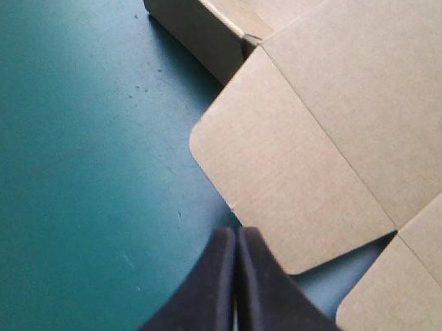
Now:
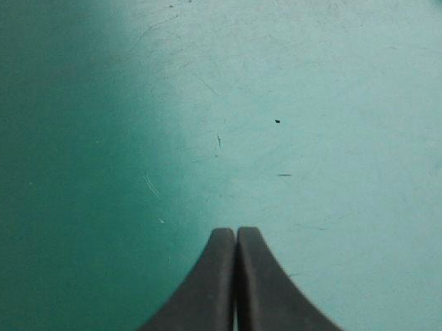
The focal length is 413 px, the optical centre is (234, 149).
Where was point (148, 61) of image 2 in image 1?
[115, 149]
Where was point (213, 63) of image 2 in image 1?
[170, 146]
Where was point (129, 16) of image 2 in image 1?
[95, 108]
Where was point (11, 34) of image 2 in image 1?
out of view
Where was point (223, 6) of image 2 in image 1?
[174, 93]
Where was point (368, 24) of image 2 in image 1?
hidden
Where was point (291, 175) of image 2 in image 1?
hidden
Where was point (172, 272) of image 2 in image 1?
hidden
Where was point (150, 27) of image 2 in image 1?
[114, 117]
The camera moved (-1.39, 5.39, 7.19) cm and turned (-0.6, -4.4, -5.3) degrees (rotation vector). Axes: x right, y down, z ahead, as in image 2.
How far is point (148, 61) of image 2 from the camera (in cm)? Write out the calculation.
Same point in image 1: (115, 149)
Lens distortion: small
Corrected for the turn = (115, 149) rotated by (0.6, 4.4, 5.3) degrees = (149, 135)
Shift in y = 135 - 61 = 74 px
Pixels from centre = 135 - 149 = -14 px
Depth = (focal length × move down - pixels from centre × move ahead) / shift = (413 × 5.39 - (-14) × 7.19) / 74 = (2226.07 - (-100.66)) / 74 = 2326.73 / 74 = 31.4 cm
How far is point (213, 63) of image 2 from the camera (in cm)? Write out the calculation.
Same point in image 1: (170, 146)
Lens distortion: small
Corrected for the turn = (170, 146) rotated by (0.6, 4.4, 5.3) degrees = (203, 137)
Shift in y = 137 - 63 = 74 px
Pixels from centre = 137 - 149 = -12 px
Depth = (focal length × move down - pixels from centre × move ahead) / shift = (413 × 5.39 - (-12) × 7.19) / 74 = (2226.07 - (-86.28)) / 74 = 2312.35 / 74 = 31.2 cm
